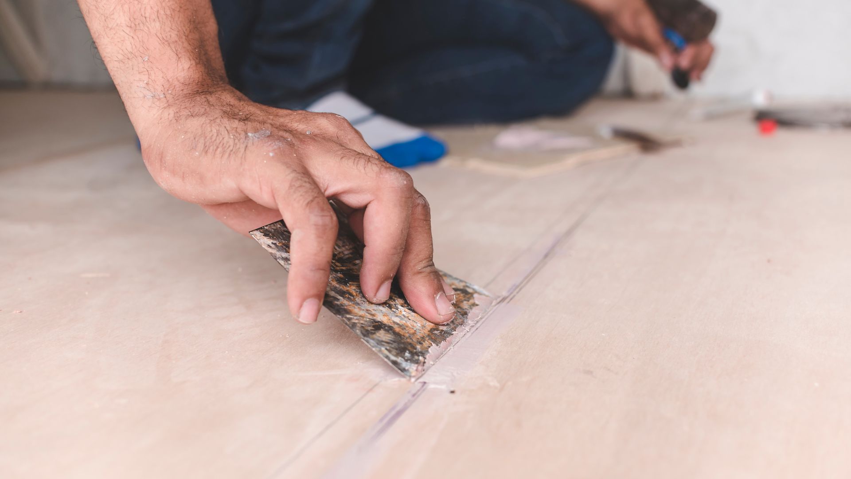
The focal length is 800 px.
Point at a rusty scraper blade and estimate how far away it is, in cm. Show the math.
Position in the image: (389, 315)
Edge pixels: (251, 232), (454, 343)
Span in the image = √((454 − 251)² + (343 − 232)²) = 231 px
True span ≈ 11.7 cm
Distance = focal length × true span / span in the image = 800 × 11.7 / 231 = 40.5 cm
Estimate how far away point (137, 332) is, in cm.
42.1
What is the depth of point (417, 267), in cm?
41.3
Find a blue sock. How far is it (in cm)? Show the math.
Position in the image: (384, 132)
Edge pixels: (321, 98), (436, 159)
Span in the image = √((436 − 321)² + (159 − 98)²) = 130 px
True span ≈ 12.8 cm
Distance = focal length × true span / span in the image = 800 × 12.8 / 130 = 78.8 cm
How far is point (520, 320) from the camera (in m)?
0.436
